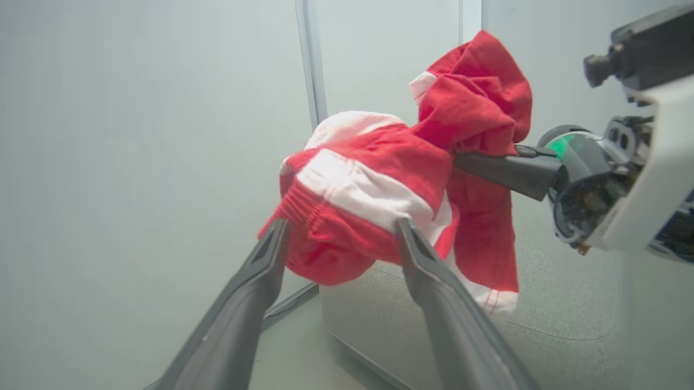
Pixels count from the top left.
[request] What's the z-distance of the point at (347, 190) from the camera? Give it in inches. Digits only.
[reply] 4.1
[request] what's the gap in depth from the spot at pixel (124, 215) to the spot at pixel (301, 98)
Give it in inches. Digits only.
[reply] 10.7
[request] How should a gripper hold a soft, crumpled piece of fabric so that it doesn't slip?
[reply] Pinch a thick fold firmly
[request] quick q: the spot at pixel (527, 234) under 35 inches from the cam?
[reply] Yes.
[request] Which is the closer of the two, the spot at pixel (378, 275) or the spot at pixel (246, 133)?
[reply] spot at pixel (378, 275)
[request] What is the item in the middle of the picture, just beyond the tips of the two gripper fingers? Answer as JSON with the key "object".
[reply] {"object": "striped cloth garment"}
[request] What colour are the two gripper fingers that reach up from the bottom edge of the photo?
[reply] Dark grey
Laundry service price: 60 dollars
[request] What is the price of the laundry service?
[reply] The laundry service costs 60 dollars.
